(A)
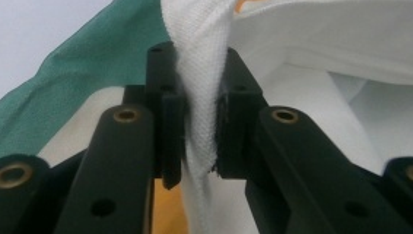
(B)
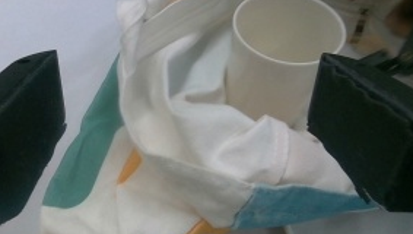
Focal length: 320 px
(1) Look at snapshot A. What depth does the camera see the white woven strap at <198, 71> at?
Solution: ~9.6 centimetres
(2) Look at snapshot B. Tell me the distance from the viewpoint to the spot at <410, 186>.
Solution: ~7.7 centimetres
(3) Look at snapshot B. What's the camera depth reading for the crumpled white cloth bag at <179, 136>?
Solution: ~18.3 centimetres
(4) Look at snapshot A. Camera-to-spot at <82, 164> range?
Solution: ~6.1 centimetres
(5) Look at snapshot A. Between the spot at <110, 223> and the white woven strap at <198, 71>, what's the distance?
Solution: ~5.7 centimetres
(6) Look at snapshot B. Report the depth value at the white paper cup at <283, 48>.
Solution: ~25.8 centimetres
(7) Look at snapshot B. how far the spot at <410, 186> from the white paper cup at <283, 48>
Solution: ~19.4 centimetres
